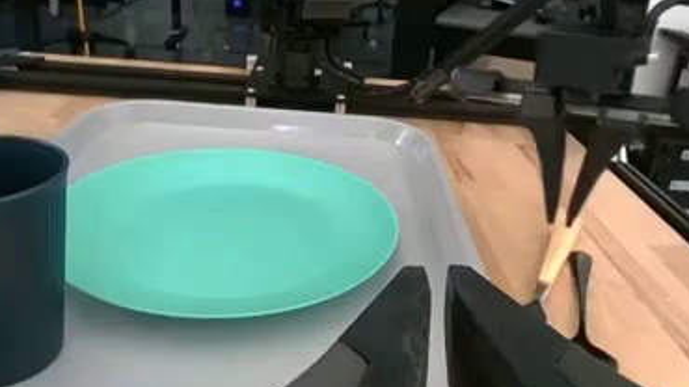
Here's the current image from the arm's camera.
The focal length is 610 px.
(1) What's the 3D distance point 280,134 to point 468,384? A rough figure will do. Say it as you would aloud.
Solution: Fifty-nine centimetres
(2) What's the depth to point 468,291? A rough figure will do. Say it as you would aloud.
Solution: Nine centimetres
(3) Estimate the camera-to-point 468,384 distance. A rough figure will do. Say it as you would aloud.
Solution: Eight centimetres
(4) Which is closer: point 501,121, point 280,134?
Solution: Point 280,134
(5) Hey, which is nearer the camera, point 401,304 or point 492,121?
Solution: Point 401,304
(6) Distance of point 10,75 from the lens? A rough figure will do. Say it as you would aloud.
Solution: Seventy-four centimetres
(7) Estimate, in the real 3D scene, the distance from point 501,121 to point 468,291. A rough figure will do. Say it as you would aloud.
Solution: Seventy-three centimetres
